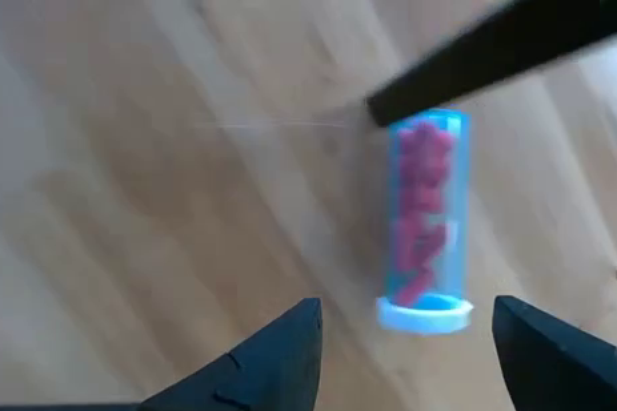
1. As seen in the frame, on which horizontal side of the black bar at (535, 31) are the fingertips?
Left.
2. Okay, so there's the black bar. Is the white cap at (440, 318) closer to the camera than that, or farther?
Farther.
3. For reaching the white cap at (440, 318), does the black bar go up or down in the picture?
Down.
